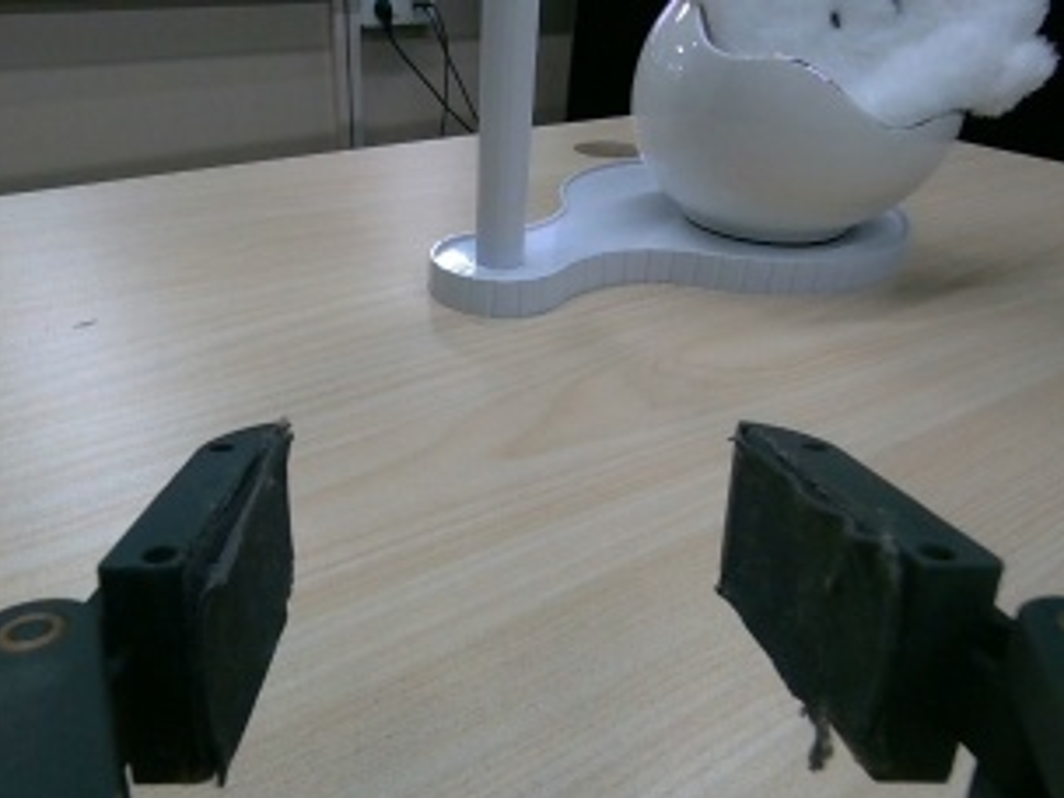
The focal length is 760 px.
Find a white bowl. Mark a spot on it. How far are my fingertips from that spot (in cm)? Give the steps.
Where the fingertips would meet: at (512, 470), depth ≈ 11.4 cm
White bowl: at (775, 162), depth ≈ 29.3 cm
Ahead = object depth - fingertip depth = 29.3 - 11.4 = 17.9 cm
Right of the fingertips ≈ 11.7 cm
Down from the fingertips ≈ -10.7 cm
Straight-line distance = √(ahead² + right² + down²) = √(17.9² + 11.7² + (-10.7)²) = 23.9 cm
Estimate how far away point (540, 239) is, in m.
0.330
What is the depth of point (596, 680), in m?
0.155
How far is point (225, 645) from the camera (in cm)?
7.2
